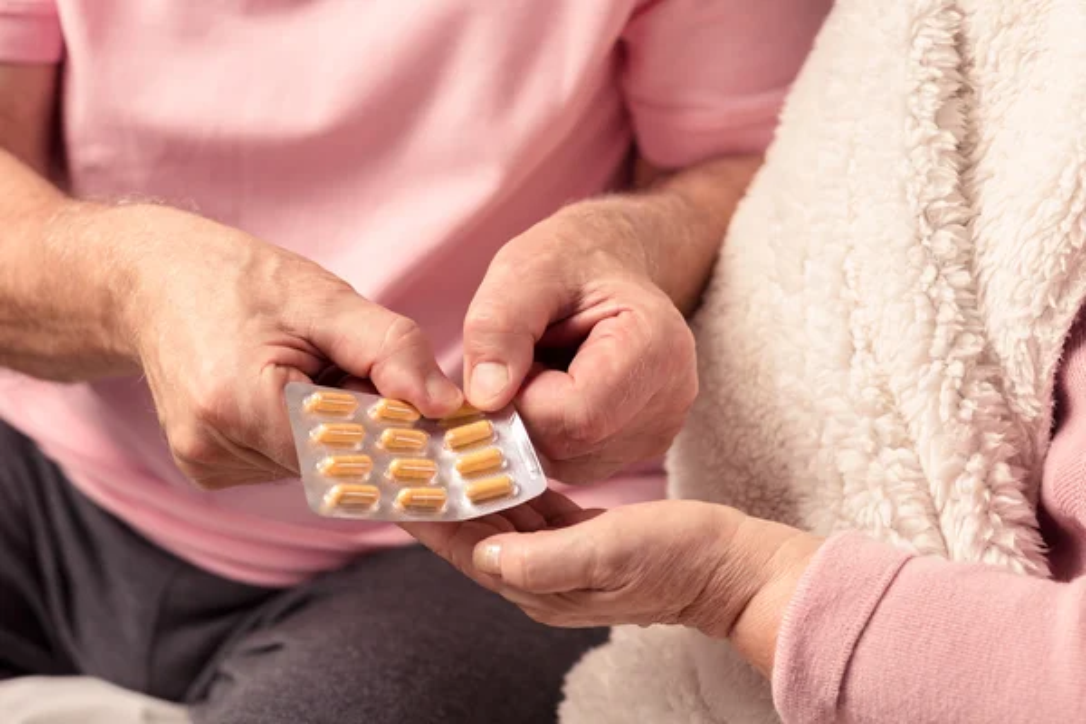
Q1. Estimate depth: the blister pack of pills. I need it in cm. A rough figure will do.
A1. Roughly 67cm.

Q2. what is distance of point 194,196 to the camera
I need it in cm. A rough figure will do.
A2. It's 84cm away.

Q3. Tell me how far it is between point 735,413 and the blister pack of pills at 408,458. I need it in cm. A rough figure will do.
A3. Straight line: 18cm.

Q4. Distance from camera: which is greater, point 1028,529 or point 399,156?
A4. My answer is point 399,156.

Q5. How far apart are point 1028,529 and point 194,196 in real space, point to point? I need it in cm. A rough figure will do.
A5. About 42cm, straight-line.

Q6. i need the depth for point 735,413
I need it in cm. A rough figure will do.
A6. I'd say 78cm.

